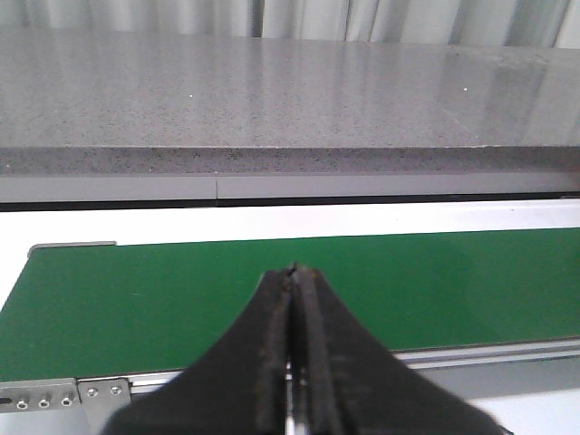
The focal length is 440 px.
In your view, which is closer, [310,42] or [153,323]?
[153,323]

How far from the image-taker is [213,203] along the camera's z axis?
0.63 meters

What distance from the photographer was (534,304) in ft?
1.32

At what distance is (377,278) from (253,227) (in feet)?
0.72

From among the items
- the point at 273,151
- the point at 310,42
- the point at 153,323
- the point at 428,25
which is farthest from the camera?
the point at 428,25

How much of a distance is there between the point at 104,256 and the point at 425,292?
0.30 metres

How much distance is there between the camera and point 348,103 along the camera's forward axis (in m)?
0.74

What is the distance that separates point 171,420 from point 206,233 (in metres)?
0.53

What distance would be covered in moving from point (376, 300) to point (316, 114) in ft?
1.22

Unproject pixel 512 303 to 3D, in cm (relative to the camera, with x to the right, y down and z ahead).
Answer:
(19.9, 9.5, 40.1)

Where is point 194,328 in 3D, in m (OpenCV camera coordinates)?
(-0.077, 0.104, 0.356)

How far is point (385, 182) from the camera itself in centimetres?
65.1

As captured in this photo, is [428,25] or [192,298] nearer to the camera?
[192,298]

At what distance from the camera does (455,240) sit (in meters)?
0.48

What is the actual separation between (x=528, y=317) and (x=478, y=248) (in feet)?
0.31

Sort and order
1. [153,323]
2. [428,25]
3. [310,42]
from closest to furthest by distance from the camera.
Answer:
[153,323] < [310,42] < [428,25]

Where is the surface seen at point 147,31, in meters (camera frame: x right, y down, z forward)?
(-0.348, -0.403, 1.085)

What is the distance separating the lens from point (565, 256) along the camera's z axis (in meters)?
0.46

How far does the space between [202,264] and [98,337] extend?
4.36 inches

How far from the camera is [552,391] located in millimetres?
407

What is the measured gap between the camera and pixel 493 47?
3.884ft

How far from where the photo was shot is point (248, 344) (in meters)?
0.08

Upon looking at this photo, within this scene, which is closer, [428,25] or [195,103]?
[195,103]
